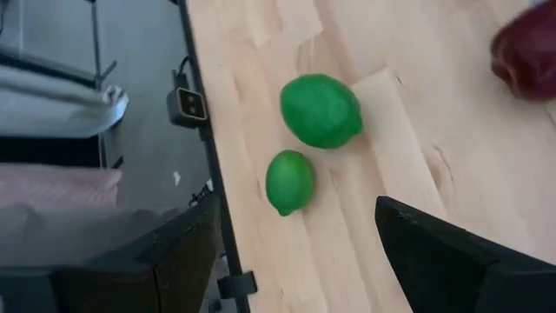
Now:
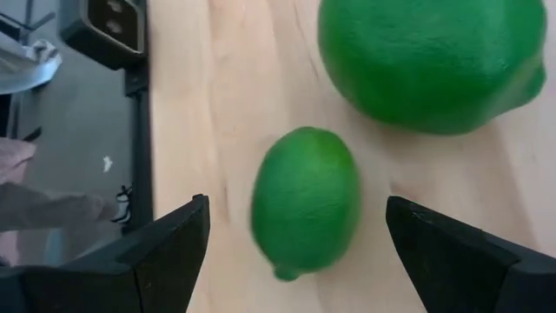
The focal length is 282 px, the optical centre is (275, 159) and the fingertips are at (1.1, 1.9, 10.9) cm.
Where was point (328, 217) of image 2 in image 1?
[293, 188]
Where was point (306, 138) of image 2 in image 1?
[282, 157]
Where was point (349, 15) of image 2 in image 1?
[289, 105]
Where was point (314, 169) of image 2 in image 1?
[286, 170]
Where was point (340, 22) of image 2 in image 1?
[286, 108]
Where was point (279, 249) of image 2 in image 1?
[277, 202]
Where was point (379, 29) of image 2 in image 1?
[299, 111]
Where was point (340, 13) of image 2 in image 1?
[286, 104]
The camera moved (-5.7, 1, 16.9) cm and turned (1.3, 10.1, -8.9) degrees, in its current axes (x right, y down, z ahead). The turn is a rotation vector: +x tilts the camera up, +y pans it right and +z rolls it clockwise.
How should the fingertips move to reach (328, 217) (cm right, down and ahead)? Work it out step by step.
In image 1: (293, 188)
Lens distortion: small
Corrected for the turn = (293, 188) rotated by (-1.3, -10.1, 8.9) degrees = (238, 193)
Disparity in x = 238 - 328 = -90 px
Pixels from centre = 238 - 275 = -37 px
Depth = (focal length * move right - pixels from centre * move ahead) / disparity = (282 * (-5.7) - (-37) * 16.9) / (-90) = (-1607.4 - (-625.3)) / (-90) = -982.1 / (-90) = 10.9 cm
Right of the camera = (x - centre x) * depth / focal length = (328 - 275) * 10.9 / 282 = 2.0 cm
Down from the camera = (y - centre y) * depth / focal length = (217 - 159) * 10.9 / 282 = 2.2 cm
From the fingertips = (right, down, depth) - fingertips = (2.0, 2.2, 10.9) - (1.1, 1.9, 10.9) = (0.9, 0.3, 0.0) cm
Between the fingers? yes
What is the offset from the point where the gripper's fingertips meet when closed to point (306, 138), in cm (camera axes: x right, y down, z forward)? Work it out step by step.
In image 1: (282, 157)
Lens distortion: small
Corrected for the turn = (282, 157) rotated by (-1.3, -10.1, 8.9) degrees = (232, 161)
Disparity in x = 232 - 306 = -74 px
Pixels from centre = 232 - 275 = -43 px
Depth = (focal length * move right - pixels from centre * move ahead) / disparity = (282 * (-5.7) - (-43) * 16.9) / (-74) = (-1607.4 - (-726.7)) / (-74) = -880.7 / (-74) = 11.9 cm
Right of the camera = (x - centre x) * depth / focal length = (306 - 275) * 11.9 / 282 = 1.3 cm
Down from the camera = (y - centre y) * depth / focal length = (138 - 159) * 11.9 / 282 = -0.9 cm
From the fingertips = (right, down, depth) - fingertips = (1.3, -0.9, 11.9) - (1.1, 1.9, 10.9) = (0.2, -2.8, 1.0) cm
Between the fingers? no
